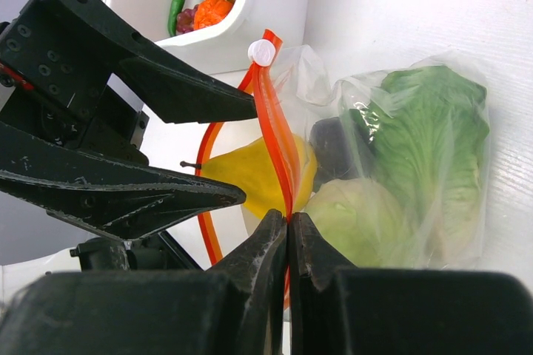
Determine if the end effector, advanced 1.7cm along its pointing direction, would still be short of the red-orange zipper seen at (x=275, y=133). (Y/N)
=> Y
